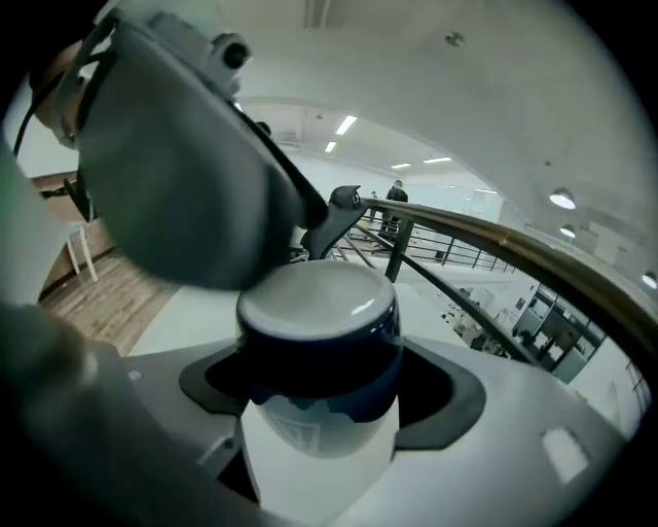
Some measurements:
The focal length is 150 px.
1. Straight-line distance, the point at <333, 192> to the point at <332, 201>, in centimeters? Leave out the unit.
6.8
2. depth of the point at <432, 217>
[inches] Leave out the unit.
19.3
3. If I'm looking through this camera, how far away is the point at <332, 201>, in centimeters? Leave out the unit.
124.7
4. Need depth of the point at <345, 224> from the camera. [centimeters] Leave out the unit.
97.0
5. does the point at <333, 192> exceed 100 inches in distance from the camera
No.
